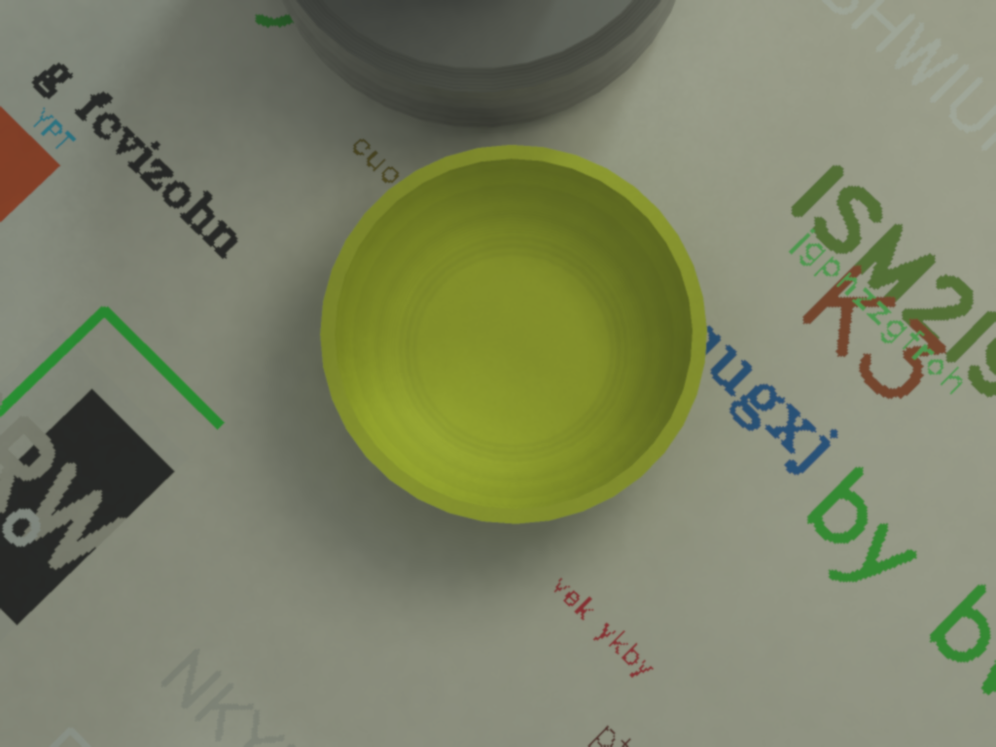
How much distance separates the camera from the spot at pixel (367, 89)? Report lengths in mm. Around 657mm
Straight-line distance, the spot at pixel (396, 397) to the bowl located at (514, 334)? Report lengths in mm. Around 29mm
Is the bowl located at (514, 334) less than 300mm out from the lens? (yes/no) No
How far is the spot at pixel (414, 281) from the spot at pixel (551, 222)? Report lengths in mm. Around 31mm
Give the depth of the spot at pixel (404, 23) relative to the camera. Report lengths in mm. Around 633mm
What's the depth to the spot at pixel (551, 222)? Report lengths in mm. Around 653mm
Report the point-to-point distance between the spot at pixel (403, 54) and the spot at pixel (404, 23). Report lengths in mm. Around 7mm
